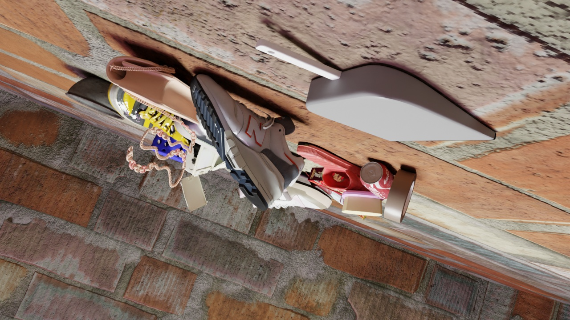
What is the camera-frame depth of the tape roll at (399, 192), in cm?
74.1
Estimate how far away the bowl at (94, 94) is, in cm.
102.5
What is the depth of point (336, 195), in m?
1.185
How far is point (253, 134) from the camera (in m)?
0.625
